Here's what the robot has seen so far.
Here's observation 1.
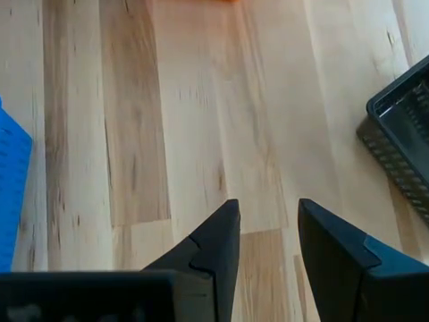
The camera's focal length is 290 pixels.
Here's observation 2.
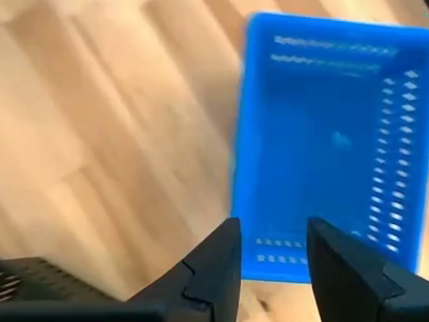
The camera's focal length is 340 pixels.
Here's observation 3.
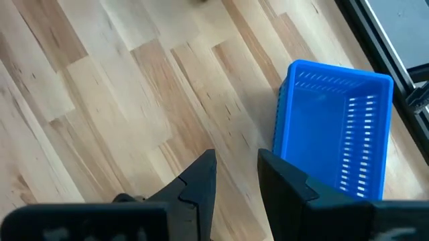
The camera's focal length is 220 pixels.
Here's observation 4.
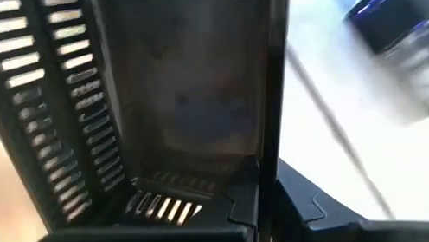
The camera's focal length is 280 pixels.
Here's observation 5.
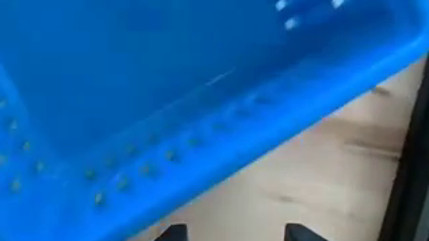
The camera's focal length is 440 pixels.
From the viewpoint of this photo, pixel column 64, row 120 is 6 inches away.
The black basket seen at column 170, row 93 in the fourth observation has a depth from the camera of 7 inches.
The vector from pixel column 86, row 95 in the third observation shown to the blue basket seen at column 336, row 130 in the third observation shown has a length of 13 inches.
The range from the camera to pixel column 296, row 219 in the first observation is 9 inches.
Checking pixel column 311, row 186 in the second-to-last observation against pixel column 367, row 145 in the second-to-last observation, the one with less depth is pixel column 311, row 186 in the second-to-last observation.
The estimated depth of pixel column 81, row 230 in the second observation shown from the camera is 11 inches.
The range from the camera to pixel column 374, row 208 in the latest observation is 8 inches.
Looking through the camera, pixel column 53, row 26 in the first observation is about 10 inches away.
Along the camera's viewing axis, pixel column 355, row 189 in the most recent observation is 7 inches out.
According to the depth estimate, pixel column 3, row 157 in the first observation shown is 7 inches from the camera.
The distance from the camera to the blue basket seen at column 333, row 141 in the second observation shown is 10 inches.
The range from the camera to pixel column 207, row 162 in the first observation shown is 9 inches.
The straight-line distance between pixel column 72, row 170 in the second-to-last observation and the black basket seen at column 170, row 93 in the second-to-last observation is 3 inches.
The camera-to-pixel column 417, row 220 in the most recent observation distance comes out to 7 inches.
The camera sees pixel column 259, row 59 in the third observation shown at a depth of 11 inches.
